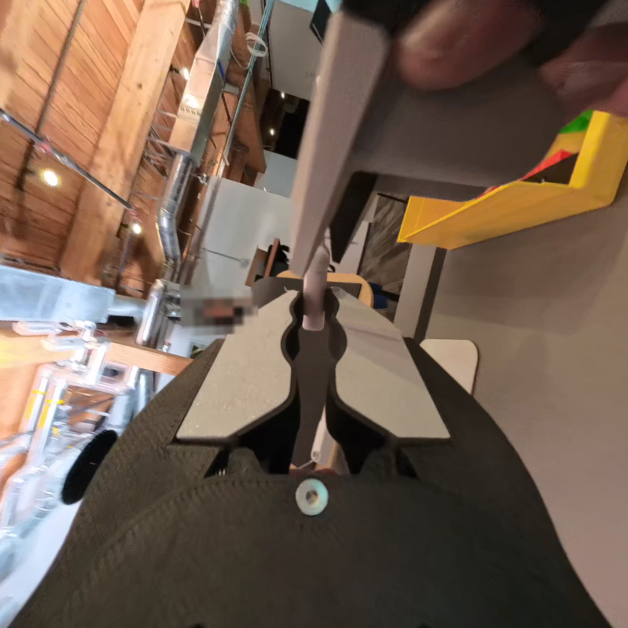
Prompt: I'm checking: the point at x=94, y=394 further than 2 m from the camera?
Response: yep

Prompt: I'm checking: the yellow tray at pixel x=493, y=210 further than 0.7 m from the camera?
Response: nope

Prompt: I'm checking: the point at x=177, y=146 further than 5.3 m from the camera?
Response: nope

